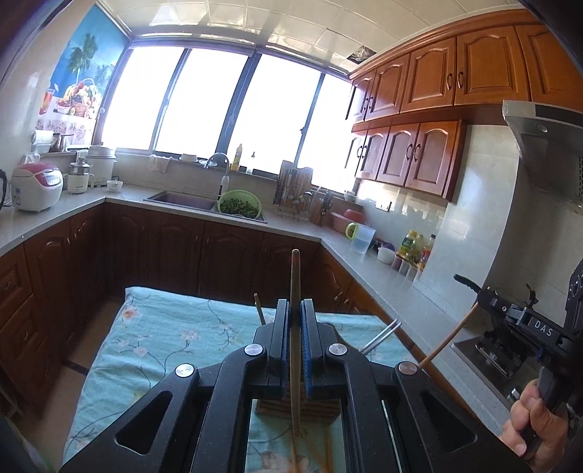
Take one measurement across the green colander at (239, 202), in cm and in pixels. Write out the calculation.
Physical size ~ 30.0 cm
Edges: (219, 198), (261, 207)
Apparent size = sqrt((261 - 219)**2 + (207 - 198)**2) = 43 px
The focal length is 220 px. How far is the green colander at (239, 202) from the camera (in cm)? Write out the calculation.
Distance = focal length * physical size / apparent size = 220 * 30.0 / 43 = 153.5 cm
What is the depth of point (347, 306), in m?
0.991
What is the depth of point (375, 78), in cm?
124.8
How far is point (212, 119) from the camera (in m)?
1.593
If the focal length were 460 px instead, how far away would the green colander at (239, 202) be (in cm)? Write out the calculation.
Distance = focal length * physical size / apparent size = 460 * 30.0 / 43 = 320.9 cm
